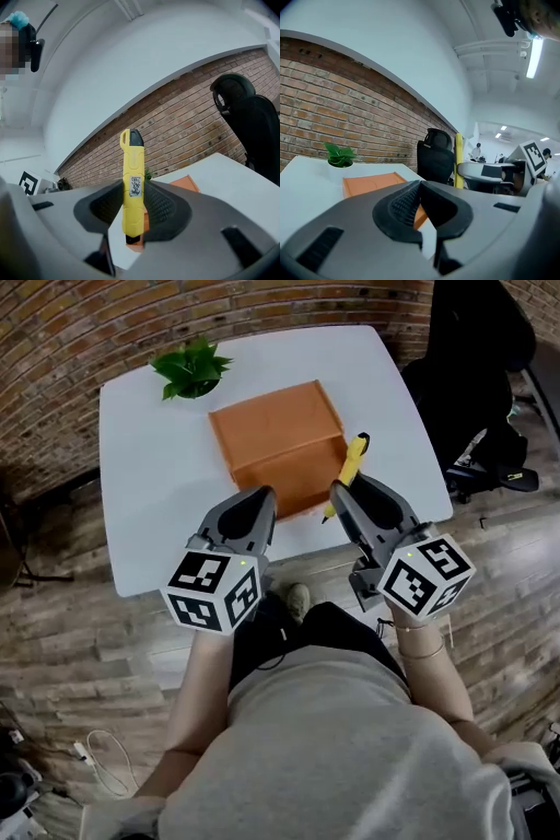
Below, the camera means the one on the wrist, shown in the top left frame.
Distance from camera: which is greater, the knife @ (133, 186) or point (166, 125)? Point (166, 125)
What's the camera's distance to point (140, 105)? About 79.5 centimeters
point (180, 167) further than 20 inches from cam Yes
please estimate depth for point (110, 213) About 7.0 centimeters
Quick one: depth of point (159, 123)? About 75.5 centimeters
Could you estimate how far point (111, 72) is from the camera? About 72.8 centimeters
